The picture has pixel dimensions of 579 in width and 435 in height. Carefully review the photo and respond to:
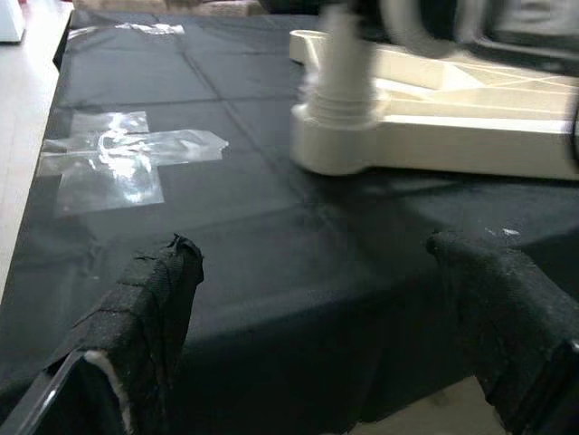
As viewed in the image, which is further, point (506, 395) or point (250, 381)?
point (250, 381)

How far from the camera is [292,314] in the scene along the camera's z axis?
0.549ft

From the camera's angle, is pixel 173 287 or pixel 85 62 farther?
pixel 85 62

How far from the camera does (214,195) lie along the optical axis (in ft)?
0.763

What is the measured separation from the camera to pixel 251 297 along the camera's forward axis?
0.167 meters

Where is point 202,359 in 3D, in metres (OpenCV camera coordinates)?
(-0.036, 0.060, 0.152)

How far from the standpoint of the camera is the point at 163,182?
24.0 cm

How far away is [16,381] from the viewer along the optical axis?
131mm

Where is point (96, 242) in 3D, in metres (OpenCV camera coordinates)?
(-0.098, 0.014, 0.189)

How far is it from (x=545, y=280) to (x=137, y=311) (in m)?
0.077

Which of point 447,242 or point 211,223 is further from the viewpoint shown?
point 211,223

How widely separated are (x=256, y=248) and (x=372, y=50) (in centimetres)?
13.4

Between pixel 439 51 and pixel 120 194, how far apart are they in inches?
7.60

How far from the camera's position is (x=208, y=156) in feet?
0.903

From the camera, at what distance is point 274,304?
0.549 feet

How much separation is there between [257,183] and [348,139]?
67 millimetres

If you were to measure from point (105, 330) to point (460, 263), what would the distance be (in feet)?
0.253

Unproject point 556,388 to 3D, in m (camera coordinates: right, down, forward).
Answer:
(0.044, 0.029, 0.061)

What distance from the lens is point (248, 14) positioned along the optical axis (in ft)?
2.993

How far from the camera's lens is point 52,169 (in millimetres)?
242

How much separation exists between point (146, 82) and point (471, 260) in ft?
1.324

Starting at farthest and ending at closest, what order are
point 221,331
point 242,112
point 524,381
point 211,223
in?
point 242,112
point 211,223
point 221,331
point 524,381

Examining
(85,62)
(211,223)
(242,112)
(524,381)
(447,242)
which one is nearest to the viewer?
(524,381)
